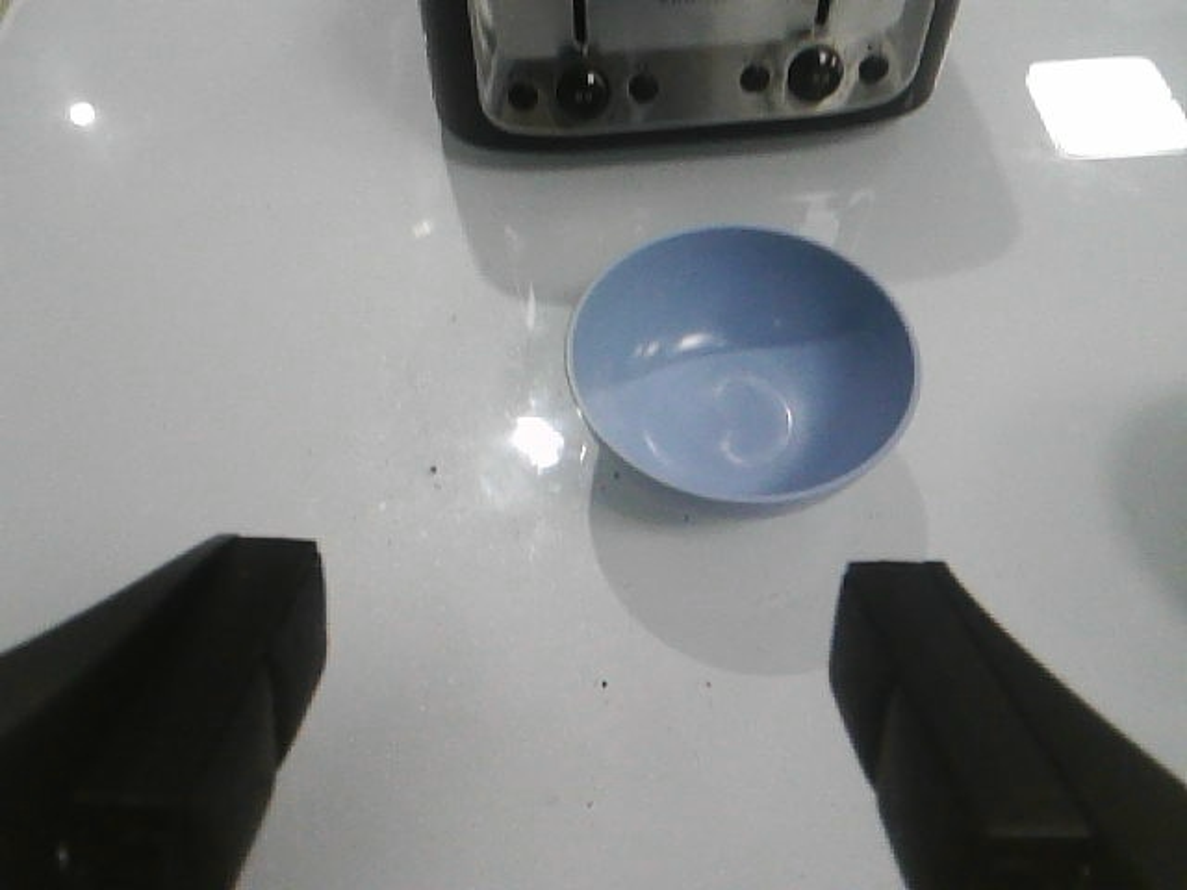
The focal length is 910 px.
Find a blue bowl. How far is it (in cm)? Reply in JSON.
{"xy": [744, 362], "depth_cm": 40.6}
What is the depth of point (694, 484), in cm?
37.4
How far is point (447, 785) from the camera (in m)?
0.321
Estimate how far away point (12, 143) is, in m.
0.506
